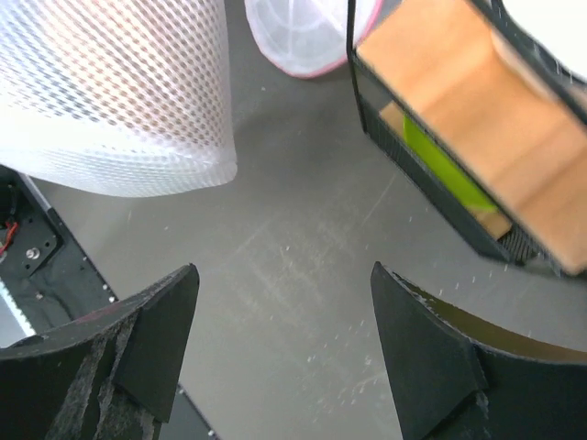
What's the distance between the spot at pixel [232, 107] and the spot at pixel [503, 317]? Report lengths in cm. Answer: Estimated: 33.3 cm.
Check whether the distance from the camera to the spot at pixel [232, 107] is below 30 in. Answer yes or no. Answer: yes
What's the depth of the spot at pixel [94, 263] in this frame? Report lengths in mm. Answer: Around 425 mm.
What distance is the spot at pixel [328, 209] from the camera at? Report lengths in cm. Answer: The camera is 35.6 cm from the spot at pixel [328, 209].
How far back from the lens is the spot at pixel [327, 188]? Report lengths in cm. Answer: Approximately 35.7 cm.
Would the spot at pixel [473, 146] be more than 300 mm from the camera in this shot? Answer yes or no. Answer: no
